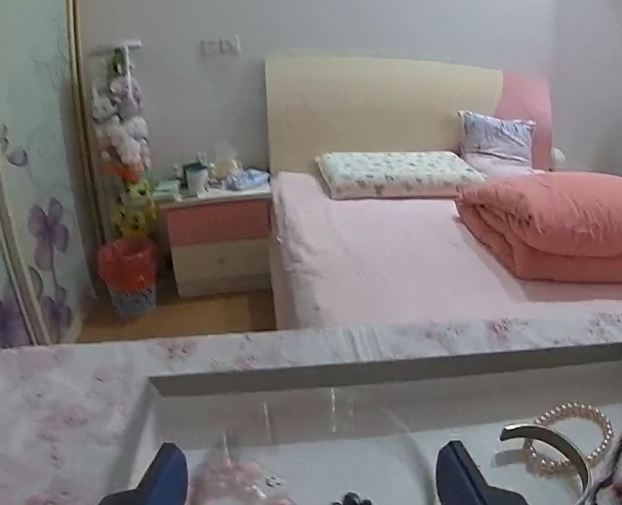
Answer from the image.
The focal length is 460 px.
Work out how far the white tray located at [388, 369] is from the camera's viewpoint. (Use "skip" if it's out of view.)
0.25 meters
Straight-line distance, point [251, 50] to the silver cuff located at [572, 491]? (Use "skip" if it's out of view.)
2.14 meters
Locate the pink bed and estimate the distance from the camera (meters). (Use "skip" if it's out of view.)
[426, 255], 1.28 meters
